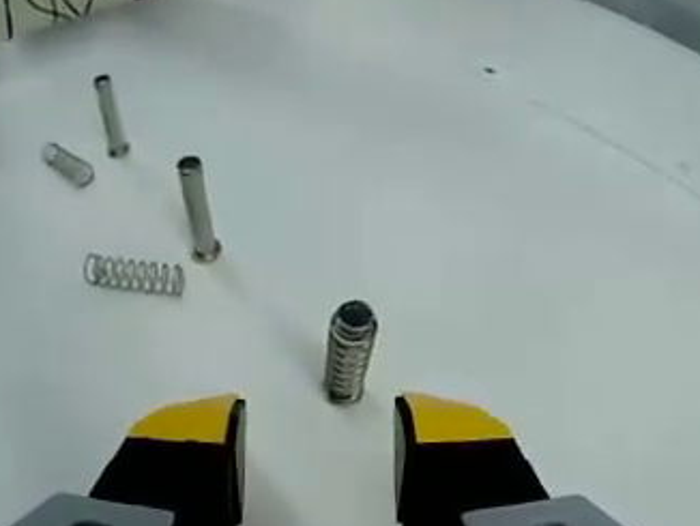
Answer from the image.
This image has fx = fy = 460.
I'm checking: the point at (525, 104) further than 30 inches from the camera? Reply YES or NO. NO.
I'm checking: the point at (391, 7) further than 10 inches from the camera? Reply YES or NO. YES.
I'm checking: the point at (284, 391) further than 4 inches from the camera? Reply YES or NO. YES.
